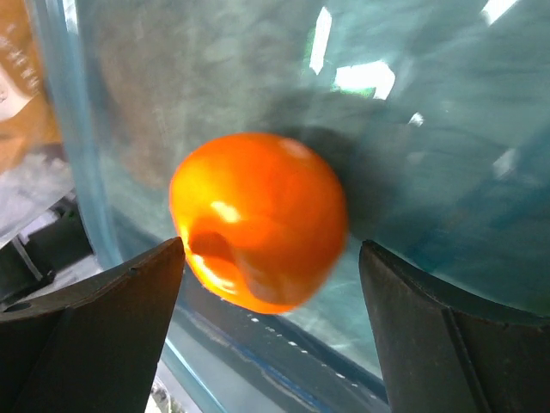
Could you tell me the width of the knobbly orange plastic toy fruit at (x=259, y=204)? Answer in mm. 69 mm
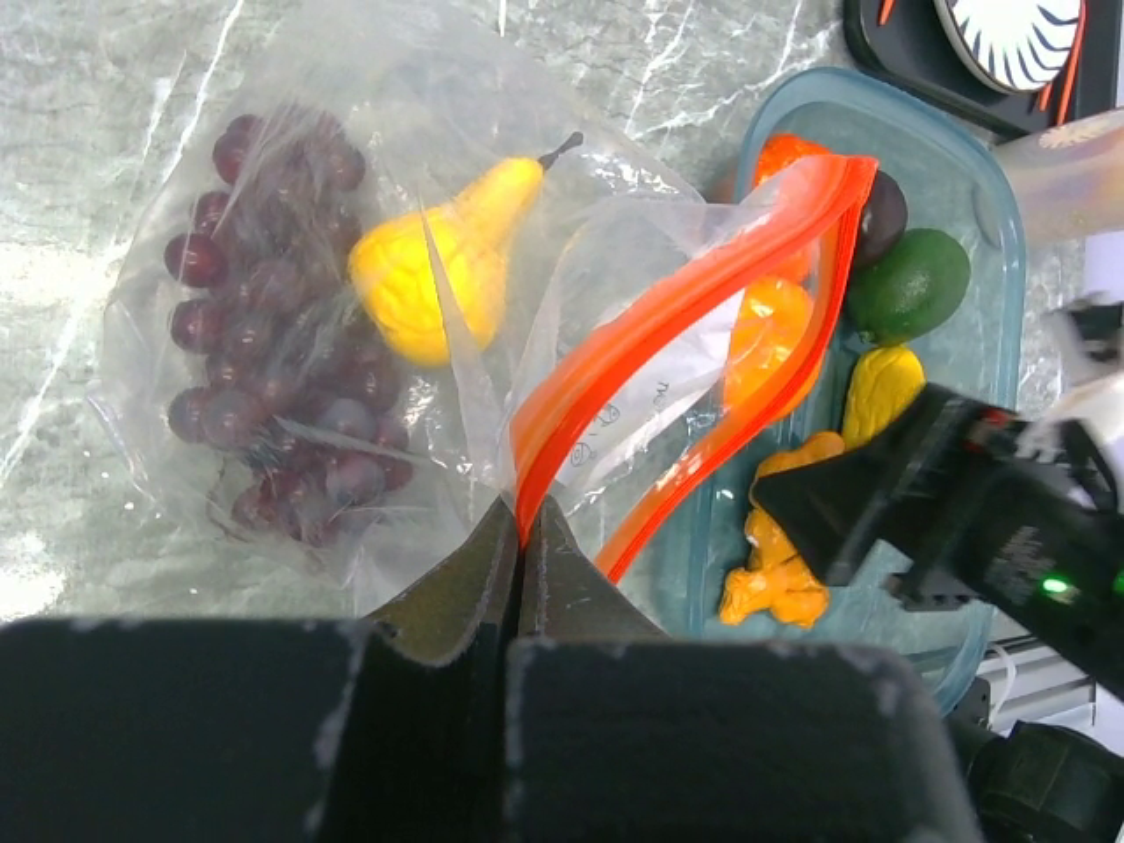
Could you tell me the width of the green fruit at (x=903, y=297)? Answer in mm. 78 mm
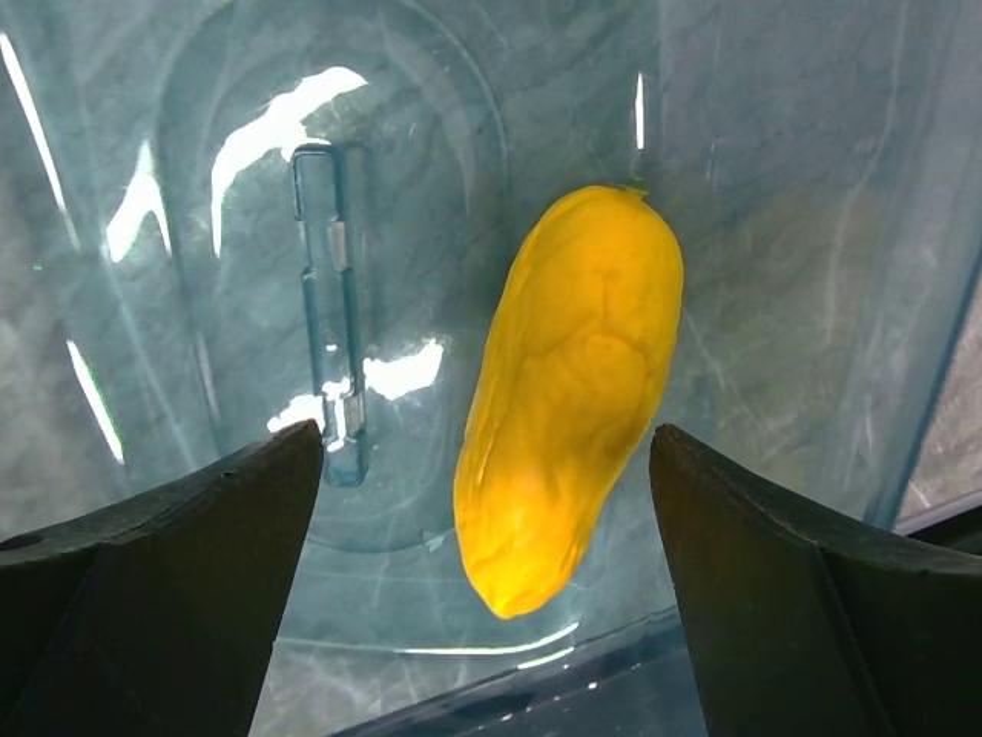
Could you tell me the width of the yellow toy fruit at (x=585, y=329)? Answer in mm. 45 mm
